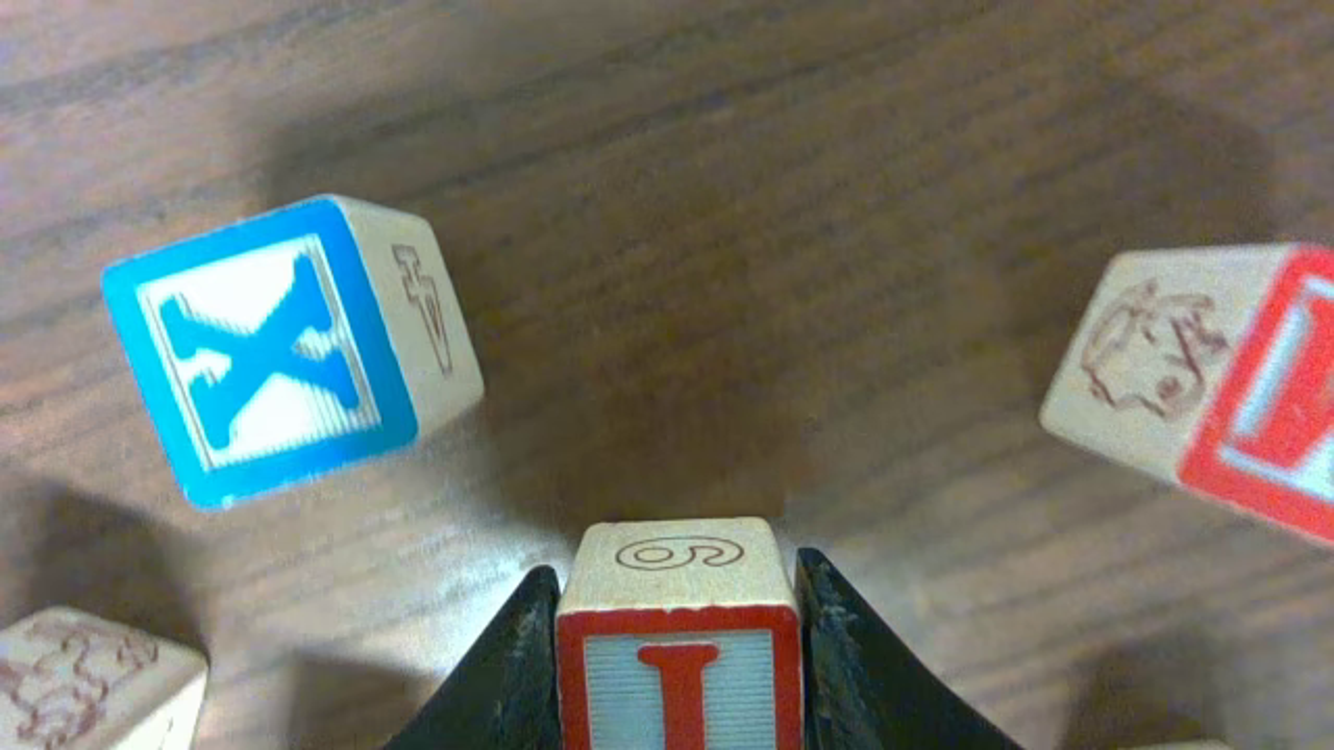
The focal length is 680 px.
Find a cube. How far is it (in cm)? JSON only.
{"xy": [288, 319], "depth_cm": 7.7}
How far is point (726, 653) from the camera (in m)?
0.076
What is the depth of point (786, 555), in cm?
11.2
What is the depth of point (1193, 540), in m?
0.111
